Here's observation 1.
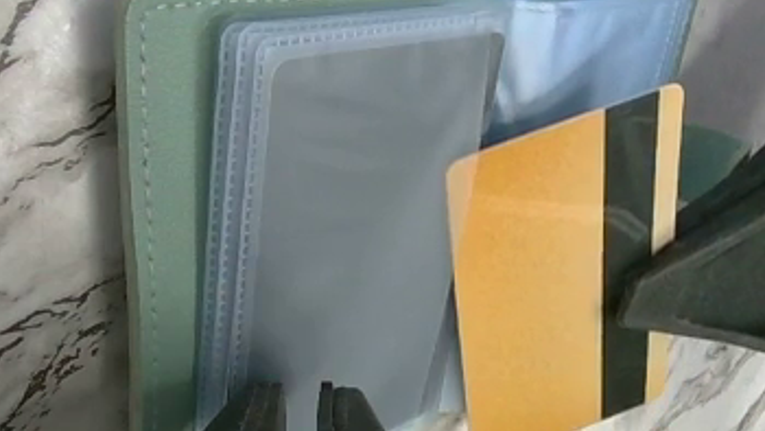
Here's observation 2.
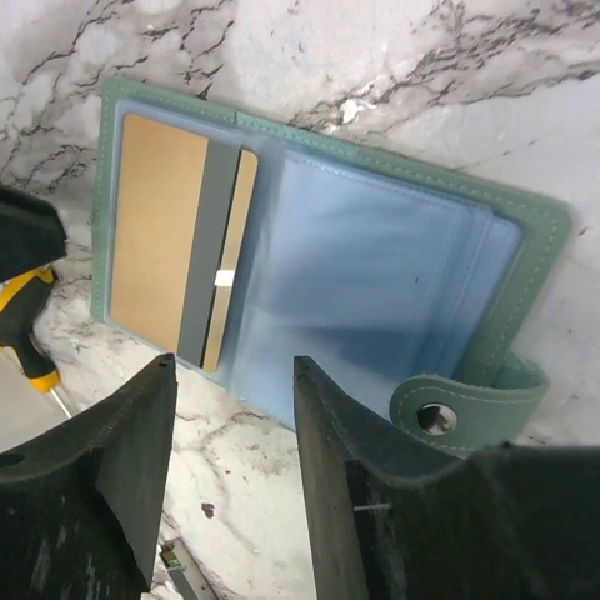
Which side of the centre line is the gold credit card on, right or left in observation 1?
right
